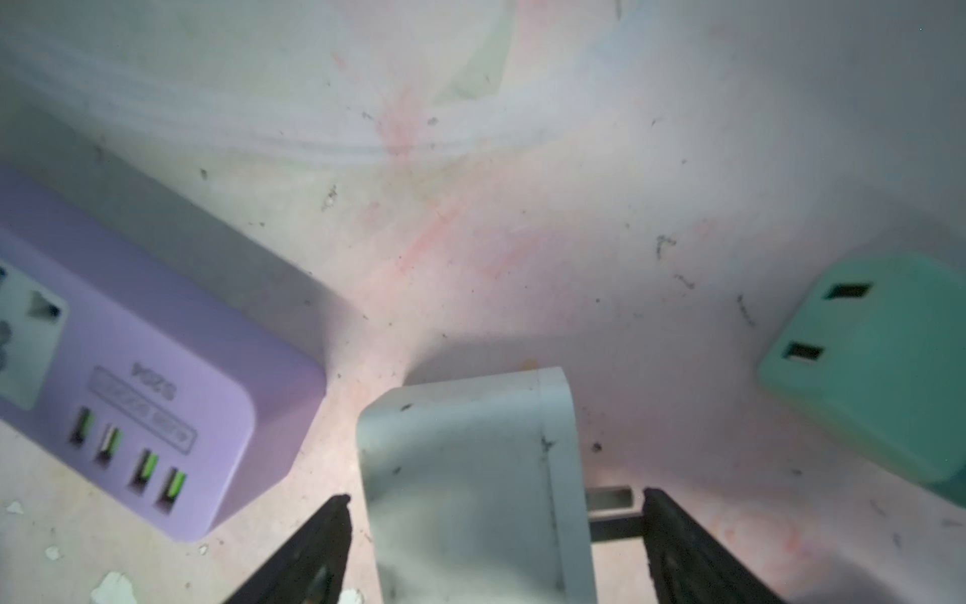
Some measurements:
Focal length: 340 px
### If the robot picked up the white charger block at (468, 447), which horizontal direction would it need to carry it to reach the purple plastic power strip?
left

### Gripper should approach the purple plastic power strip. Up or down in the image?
up

